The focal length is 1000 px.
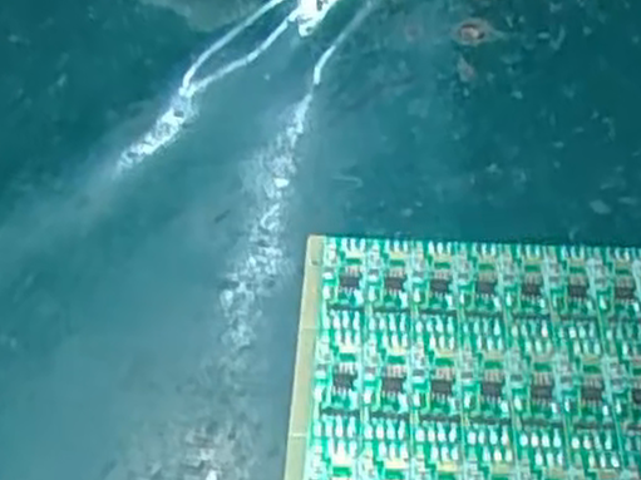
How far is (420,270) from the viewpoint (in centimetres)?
27.1

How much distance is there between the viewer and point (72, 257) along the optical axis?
279mm

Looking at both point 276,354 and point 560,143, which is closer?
point 276,354

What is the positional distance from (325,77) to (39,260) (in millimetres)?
114

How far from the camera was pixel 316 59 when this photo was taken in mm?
341

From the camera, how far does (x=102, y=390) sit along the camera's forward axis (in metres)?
0.25

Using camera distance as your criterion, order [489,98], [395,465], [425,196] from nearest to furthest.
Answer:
[395,465] < [425,196] < [489,98]

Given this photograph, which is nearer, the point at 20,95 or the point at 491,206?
the point at 491,206

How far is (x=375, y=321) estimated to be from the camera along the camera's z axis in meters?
0.26

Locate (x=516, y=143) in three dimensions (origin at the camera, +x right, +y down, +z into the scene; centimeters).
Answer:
(6.0, -3.0, 31.0)

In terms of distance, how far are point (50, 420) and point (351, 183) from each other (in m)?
0.11

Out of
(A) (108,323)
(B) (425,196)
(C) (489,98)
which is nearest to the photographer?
(A) (108,323)

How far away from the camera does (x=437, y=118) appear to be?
12.55 inches

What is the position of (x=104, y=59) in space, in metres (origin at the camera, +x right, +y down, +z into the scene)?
(-0.073, -0.062, 0.340)

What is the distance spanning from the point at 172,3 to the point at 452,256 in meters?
0.16

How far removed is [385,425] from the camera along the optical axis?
0.782ft

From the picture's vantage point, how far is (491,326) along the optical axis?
0.26 m

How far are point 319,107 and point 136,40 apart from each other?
7.3 centimetres

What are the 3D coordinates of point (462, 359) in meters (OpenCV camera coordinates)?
(0.035, 0.030, 0.251)

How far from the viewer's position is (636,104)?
32.3cm

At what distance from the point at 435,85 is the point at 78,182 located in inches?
4.69
